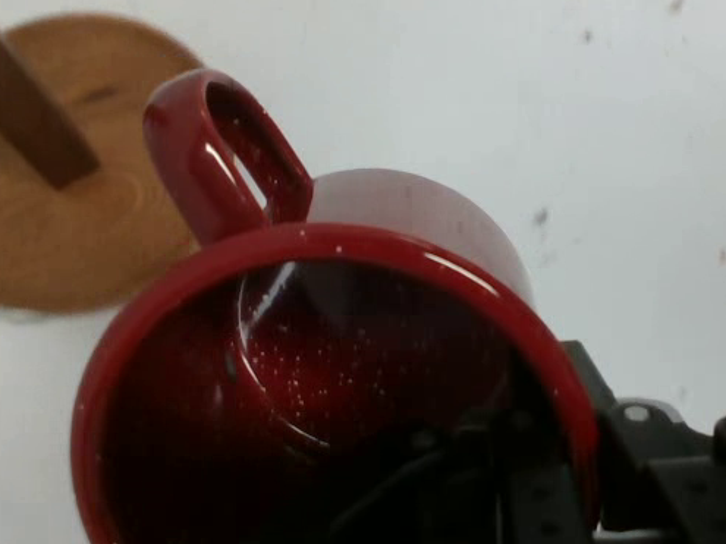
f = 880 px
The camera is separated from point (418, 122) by 42.2 centimetres.
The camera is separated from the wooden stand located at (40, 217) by 40.4 centimetres.
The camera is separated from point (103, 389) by 15.5 centimetres.
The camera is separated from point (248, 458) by 21.0 centimetres.
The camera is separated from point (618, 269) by 39.1 centimetres.
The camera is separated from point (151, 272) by 39.2 centimetres.
